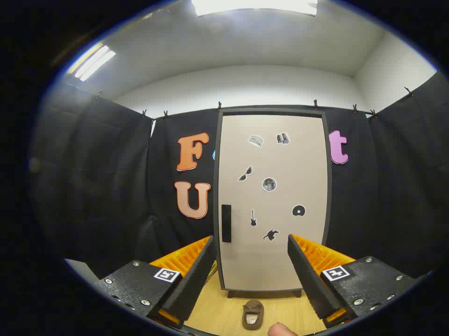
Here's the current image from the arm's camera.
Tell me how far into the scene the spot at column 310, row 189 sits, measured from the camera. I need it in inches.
about 15.9 in
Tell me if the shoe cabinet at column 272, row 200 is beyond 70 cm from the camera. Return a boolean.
false
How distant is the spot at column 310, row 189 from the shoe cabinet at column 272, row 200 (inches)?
about 5.0 in
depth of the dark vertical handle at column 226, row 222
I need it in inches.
about 17.5 in
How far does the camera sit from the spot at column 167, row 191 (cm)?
about 122.8 cm
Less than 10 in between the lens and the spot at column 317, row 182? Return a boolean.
false
